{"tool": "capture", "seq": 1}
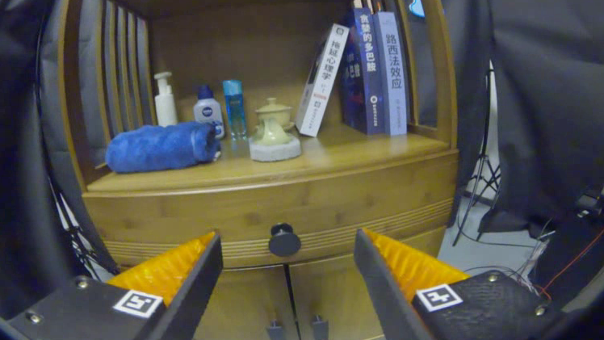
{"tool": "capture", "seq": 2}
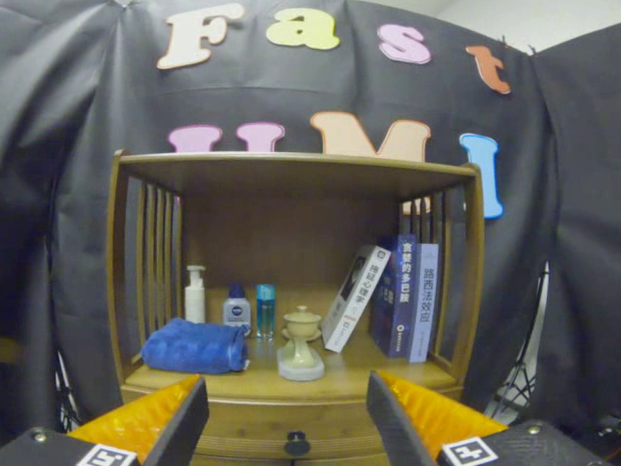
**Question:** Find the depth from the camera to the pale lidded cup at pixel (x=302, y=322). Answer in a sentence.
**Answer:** The estimated depth of the pale lidded cup at pixel (x=302, y=322) from the camera is 643 mm.

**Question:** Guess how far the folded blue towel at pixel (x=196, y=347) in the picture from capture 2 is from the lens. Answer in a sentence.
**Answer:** The photo places the folded blue towel at pixel (x=196, y=347) in the picture from capture 2 at a depth of 450 mm.

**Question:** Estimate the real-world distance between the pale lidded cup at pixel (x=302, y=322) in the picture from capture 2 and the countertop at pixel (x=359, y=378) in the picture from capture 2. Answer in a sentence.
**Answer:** The estimated distance from the countertop at pixel (x=359, y=378) in the picture from capture 2 to the pale lidded cup at pixel (x=302, y=322) in the picture from capture 2 is 211 mm.

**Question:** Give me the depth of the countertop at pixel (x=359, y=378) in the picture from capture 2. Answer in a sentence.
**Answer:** From where the picture was taken, the countertop at pixel (x=359, y=378) in the picture from capture 2 is about 465 mm away.

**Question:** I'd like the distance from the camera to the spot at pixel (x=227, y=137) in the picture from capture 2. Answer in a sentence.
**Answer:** Looking through the camera, the spot at pixel (x=227, y=137) in the picture from capture 2 is about 801 mm away.

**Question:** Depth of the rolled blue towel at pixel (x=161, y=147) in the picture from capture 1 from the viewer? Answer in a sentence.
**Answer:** The rolled blue towel at pixel (x=161, y=147) in the picture from capture 1 has a depth from the camera of 331 mm.

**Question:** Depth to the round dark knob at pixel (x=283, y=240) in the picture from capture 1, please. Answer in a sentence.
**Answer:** The camera's distance to the round dark knob at pixel (x=283, y=240) in the picture from capture 1 comes out to 305 mm.

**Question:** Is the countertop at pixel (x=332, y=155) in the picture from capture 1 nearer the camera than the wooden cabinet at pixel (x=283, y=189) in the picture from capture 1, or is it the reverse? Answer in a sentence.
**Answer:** Measured from the camera, the closer of the countertop at pixel (x=332, y=155) in the picture from capture 1 and the wooden cabinet at pixel (x=283, y=189) in the picture from capture 1 is the wooden cabinet.

